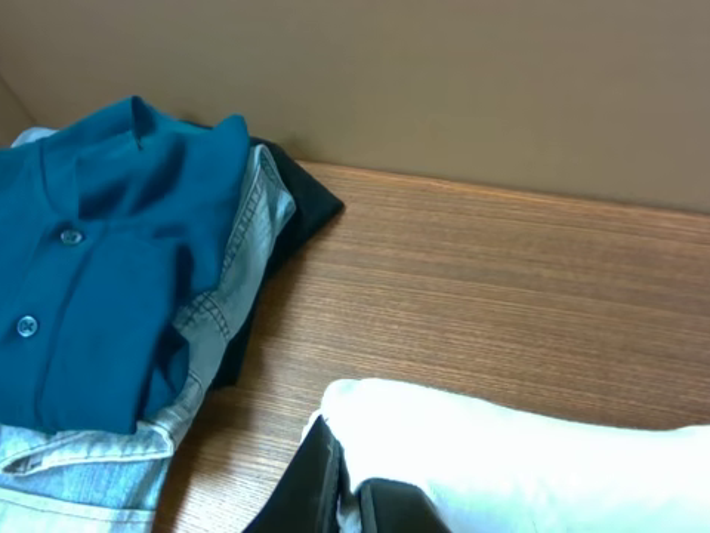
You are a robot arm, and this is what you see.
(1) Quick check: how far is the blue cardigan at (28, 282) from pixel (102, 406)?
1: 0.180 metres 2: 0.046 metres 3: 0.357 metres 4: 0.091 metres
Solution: 4: 0.091 metres
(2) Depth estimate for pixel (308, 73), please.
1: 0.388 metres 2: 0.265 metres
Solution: 1: 0.388 metres
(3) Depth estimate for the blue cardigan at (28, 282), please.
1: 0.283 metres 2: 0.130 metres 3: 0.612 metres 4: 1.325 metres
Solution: 1: 0.283 metres
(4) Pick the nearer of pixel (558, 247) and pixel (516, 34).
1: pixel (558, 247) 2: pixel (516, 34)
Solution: 2: pixel (516, 34)
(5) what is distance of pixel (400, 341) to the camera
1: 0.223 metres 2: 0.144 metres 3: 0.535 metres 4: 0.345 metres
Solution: 4: 0.345 metres
